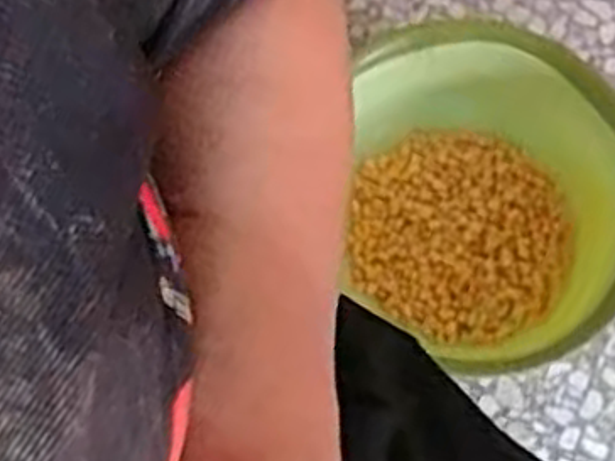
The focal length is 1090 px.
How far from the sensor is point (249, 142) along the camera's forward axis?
0.362 meters

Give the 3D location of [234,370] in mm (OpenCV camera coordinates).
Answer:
(-22, 43, 330)

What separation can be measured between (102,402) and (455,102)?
25.58 inches

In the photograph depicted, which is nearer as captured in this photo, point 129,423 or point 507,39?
point 129,423

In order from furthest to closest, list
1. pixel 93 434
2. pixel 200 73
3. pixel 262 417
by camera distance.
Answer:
pixel 200 73 > pixel 262 417 > pixel 93 434

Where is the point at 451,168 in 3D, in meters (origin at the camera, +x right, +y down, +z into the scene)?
(0.115, -0.050, 0.871)

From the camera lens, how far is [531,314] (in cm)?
83.2

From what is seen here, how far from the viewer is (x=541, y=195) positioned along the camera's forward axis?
2.810 ft

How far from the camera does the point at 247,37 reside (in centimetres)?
37.2

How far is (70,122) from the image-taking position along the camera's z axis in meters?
0.255

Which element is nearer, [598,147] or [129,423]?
[129,423]

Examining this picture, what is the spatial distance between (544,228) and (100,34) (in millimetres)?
633

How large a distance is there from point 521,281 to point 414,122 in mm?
155

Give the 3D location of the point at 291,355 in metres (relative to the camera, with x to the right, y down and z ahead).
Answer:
(-0.005, 0.039, 0.335)

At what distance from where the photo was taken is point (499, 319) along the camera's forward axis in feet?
2.736

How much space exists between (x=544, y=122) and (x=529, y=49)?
2.42 inches

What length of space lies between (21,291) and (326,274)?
0.132 m

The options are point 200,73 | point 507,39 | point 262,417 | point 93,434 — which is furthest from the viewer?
point 507,39

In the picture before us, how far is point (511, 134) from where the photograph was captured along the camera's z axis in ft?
2.827

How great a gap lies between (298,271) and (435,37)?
0.510m

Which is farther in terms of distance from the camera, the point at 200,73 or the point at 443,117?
the point at 443,117

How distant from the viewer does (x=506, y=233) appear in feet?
2.778

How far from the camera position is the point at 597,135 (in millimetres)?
826
